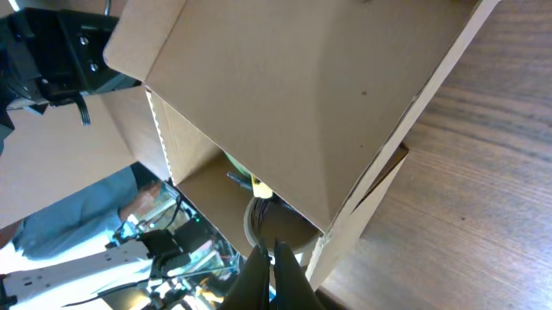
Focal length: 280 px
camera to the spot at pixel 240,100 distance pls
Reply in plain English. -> The camera sees the spot at pixel 240,100 at a depth of 172 mm.
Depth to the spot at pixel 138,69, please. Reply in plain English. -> The spot at pixel 138,69 appears at a camera distance of 219 mm.
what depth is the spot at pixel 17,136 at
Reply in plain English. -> The camera is separated from the spot at pixel 17,136 by 782 mm.
